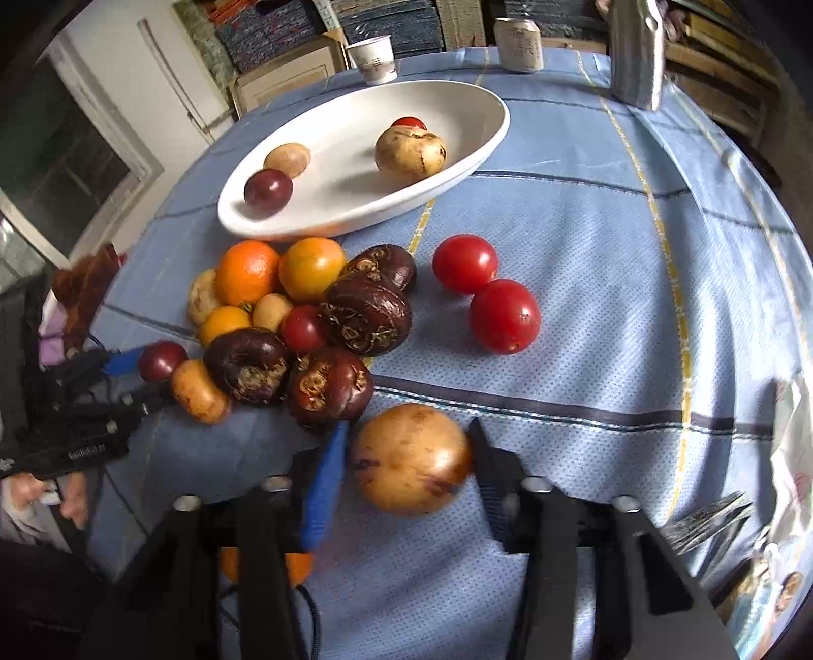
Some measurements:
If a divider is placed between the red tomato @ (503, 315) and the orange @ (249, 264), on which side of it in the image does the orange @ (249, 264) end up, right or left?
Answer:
Left.
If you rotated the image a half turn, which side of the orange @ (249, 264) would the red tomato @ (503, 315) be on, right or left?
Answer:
Left.
